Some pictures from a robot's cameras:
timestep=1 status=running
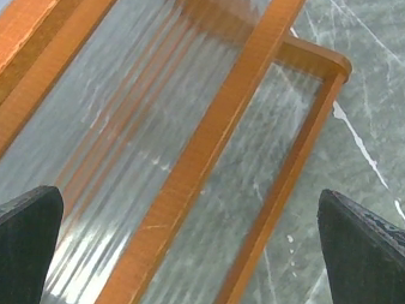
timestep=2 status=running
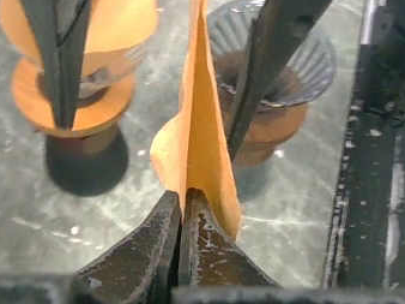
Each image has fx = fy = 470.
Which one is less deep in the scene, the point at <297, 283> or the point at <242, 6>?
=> the point at <242, 6>
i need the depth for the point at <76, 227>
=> 479 mm
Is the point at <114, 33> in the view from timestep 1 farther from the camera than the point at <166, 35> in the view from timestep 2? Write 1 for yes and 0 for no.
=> 0
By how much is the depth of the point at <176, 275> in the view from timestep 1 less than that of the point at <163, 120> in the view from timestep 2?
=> 147 mm
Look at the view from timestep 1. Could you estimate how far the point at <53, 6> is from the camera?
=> 161 mm
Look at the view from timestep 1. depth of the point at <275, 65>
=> 486 mm
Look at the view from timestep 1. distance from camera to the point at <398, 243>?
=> 106 mm
